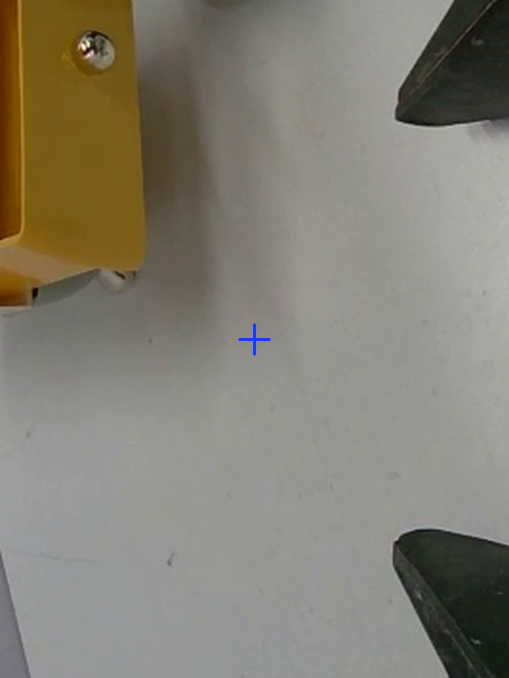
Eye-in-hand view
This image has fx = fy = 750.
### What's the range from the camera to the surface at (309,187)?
around 0.477 m

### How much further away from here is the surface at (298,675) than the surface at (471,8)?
around 0.357 m

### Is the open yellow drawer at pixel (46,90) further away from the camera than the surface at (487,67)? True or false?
true

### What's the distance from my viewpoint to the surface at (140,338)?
around 0.557 m

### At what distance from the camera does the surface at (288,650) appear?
around 0.460 m

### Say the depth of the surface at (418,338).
around 0.423 m

